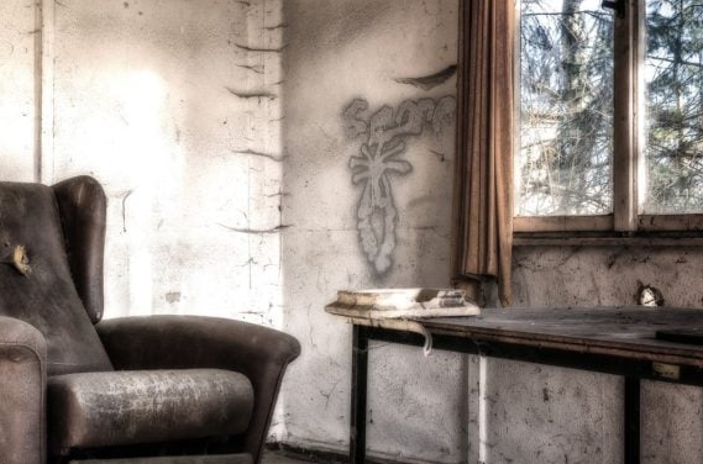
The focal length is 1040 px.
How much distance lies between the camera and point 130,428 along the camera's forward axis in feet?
8.79

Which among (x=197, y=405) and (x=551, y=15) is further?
(x=551, y=15)

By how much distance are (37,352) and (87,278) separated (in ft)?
3.02

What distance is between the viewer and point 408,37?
13.2 feet

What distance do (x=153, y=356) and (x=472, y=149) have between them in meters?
1.28

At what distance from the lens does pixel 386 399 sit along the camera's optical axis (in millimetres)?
4066

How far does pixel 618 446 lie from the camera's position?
3374mm

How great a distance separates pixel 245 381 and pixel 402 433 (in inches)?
48.5

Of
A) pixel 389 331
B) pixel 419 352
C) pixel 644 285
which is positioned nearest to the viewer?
pixel 389 331

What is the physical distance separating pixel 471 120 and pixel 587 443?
1.13 meters

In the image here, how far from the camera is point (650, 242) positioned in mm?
3267

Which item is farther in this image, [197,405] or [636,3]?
[636,3]

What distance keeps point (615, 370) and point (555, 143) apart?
1991 millimetres

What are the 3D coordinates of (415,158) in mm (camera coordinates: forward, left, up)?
(3995, -243, 280)

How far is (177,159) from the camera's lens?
4.22 meters

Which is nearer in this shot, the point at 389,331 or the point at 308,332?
the point at 389,331

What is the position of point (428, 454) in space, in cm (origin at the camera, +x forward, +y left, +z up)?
(390, -28, -82)

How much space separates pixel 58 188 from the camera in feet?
11.8

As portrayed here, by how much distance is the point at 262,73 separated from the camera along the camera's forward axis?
4.47 m

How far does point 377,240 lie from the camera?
13.5 ft

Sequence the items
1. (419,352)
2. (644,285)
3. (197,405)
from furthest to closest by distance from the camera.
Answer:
1. (419,352)
2. (644,285)
3. (197,405)

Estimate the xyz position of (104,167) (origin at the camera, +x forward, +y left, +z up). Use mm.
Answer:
(3996, 959, 252)

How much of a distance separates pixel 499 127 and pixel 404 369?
1038mm
